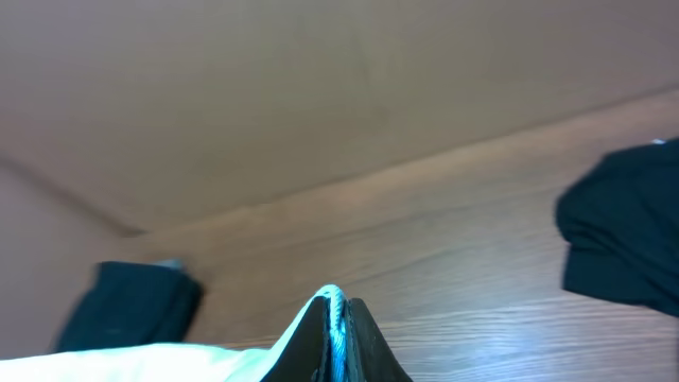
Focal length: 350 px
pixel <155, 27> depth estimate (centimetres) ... 60
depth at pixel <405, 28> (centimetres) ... 61
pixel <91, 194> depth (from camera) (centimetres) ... 96
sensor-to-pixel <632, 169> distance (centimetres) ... 59
